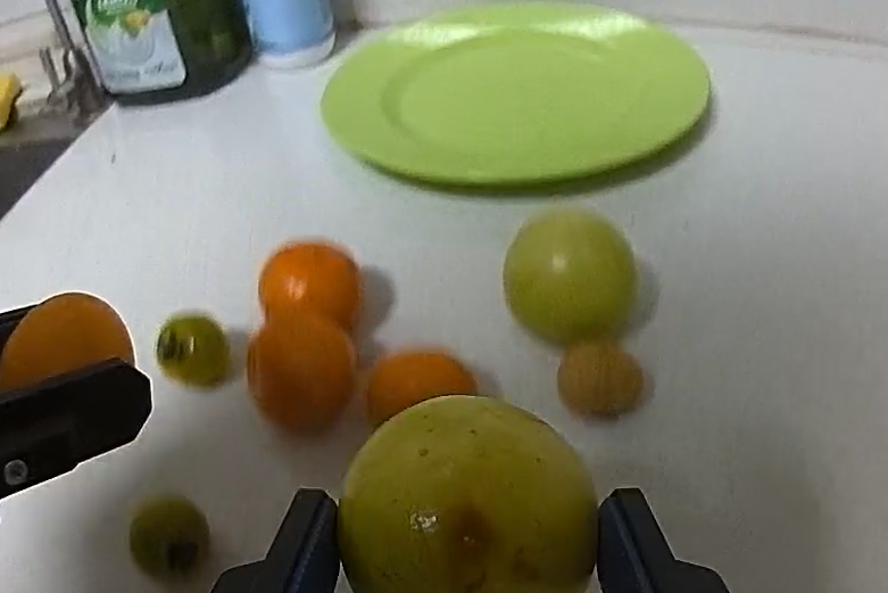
A gripper closing on the small brown round fruit @ (600, 379) needs an opening of about 1.2 inches.
The small green tomato lies at roughly 9.9 inches from the camera.
Between the green apple-like fruit @ (569, 274) and the large yellow-green fruit @ (470, 527), the one more in the foreground is the large yellow-green fruit.
